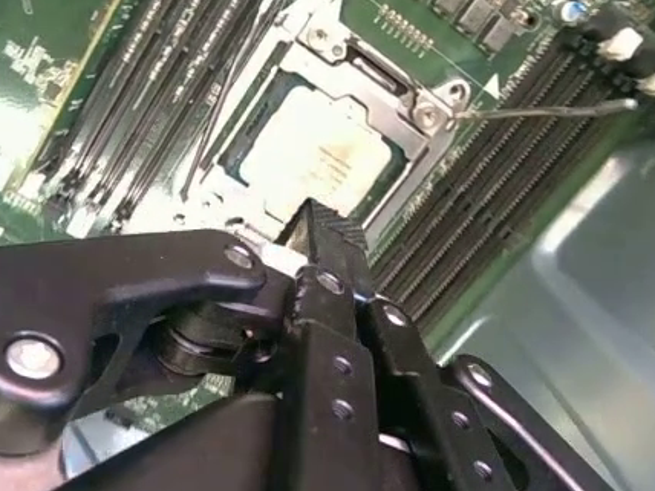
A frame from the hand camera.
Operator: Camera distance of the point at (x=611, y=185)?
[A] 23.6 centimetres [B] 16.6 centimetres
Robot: A
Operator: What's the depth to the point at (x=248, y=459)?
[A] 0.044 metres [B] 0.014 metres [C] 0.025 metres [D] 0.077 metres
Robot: D
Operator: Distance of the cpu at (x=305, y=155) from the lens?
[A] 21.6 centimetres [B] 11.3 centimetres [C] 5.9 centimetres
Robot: A
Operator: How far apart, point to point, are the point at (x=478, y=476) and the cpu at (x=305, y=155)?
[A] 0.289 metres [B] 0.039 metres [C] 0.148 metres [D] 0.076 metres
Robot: C
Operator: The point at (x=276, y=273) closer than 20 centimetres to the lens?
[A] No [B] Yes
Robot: B
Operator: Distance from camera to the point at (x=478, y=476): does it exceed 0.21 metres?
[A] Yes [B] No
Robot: B
